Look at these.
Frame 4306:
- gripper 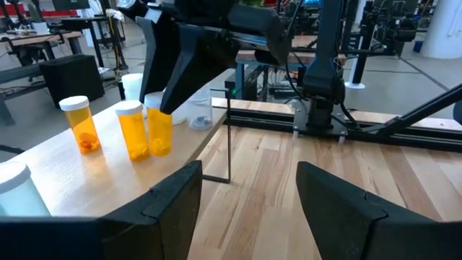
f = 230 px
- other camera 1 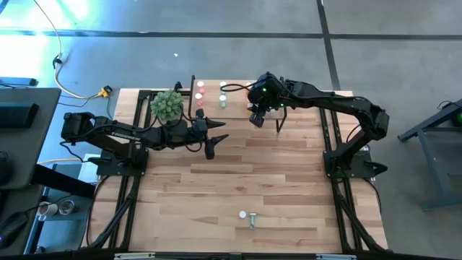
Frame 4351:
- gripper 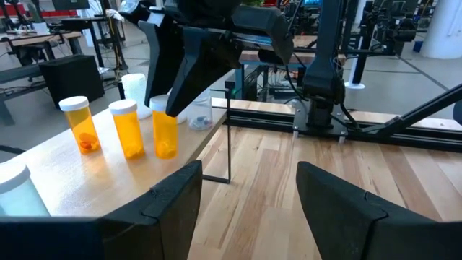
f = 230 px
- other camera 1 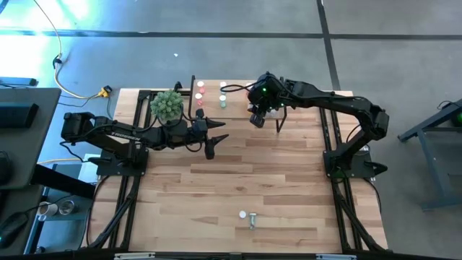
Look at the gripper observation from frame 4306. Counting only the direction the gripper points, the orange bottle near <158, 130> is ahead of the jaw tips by 13 centimetres.
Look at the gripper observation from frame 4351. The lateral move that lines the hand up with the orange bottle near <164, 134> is 8 centimetres to the left.
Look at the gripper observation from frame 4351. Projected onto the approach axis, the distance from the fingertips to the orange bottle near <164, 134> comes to 12 centimetres.
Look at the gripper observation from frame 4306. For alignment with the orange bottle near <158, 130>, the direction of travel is left.
